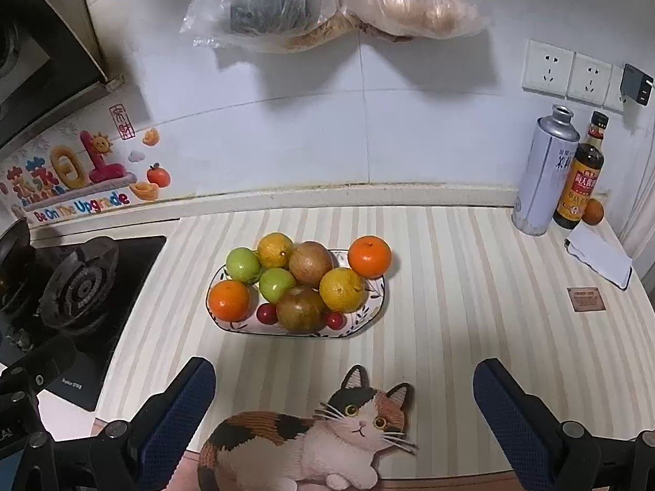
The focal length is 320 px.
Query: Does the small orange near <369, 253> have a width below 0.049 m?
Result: no
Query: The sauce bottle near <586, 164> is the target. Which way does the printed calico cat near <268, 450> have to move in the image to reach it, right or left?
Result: right
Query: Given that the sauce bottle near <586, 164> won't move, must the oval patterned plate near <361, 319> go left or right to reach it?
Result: right
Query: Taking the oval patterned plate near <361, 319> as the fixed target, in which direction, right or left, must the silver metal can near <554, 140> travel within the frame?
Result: left
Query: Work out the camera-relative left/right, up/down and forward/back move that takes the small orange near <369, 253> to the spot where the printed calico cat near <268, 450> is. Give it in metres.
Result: left 0.130 m, then down 0.248 m, then back 0.092 m
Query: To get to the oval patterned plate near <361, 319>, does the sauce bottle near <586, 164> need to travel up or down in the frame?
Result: down
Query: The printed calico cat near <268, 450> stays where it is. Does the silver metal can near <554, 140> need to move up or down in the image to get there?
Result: down
